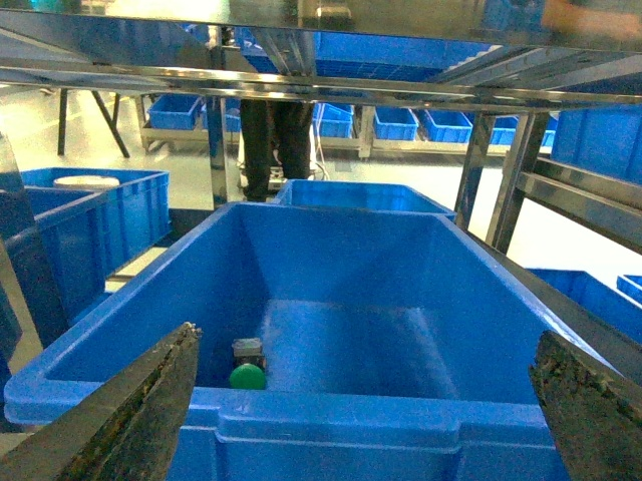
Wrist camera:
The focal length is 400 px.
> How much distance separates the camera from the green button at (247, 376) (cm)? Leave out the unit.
45.0
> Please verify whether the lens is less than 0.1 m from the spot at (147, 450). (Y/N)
Y
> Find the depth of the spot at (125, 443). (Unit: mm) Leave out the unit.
70
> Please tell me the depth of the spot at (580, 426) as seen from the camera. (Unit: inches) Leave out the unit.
3.2
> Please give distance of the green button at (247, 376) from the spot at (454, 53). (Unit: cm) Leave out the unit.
52.8
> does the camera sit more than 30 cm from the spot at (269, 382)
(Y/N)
Y
